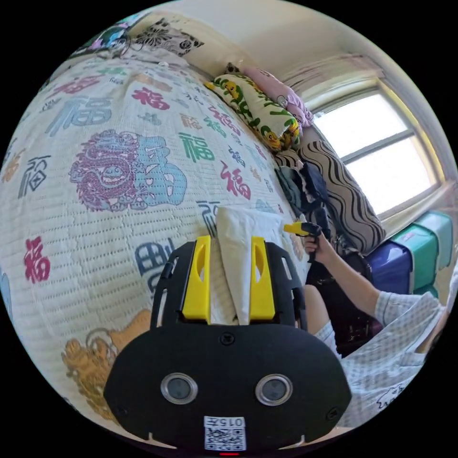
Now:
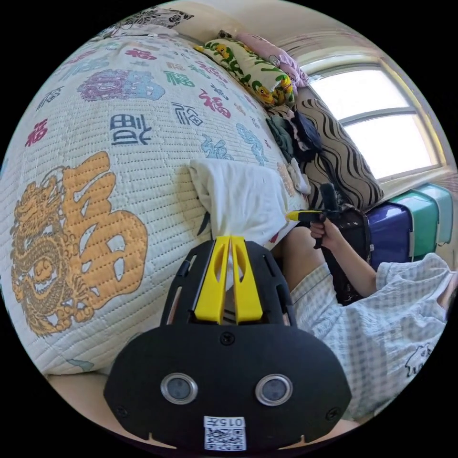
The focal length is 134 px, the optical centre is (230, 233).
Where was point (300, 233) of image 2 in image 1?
[307, 295]
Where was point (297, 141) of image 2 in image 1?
[305, 194]
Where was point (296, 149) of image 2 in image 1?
[304, 201]
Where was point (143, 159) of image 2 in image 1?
hidden
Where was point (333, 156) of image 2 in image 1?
[338, 202]
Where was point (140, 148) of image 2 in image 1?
hidden
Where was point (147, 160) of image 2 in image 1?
hidden
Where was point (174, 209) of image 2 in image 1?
hidden
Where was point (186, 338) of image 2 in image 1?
on the gripper
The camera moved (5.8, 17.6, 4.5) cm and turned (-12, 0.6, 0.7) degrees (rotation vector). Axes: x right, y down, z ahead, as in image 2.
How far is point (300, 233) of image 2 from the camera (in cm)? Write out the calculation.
Match in image 1: (307, 295)
Lens distortion: too large to triangulate
Depth by eye ≈ 55.4 cm
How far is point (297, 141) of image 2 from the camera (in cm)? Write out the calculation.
Match in image 1: (305, 194)
Lens distortion: too large to triangulate
Depth by eye ≈ 71.0 cm
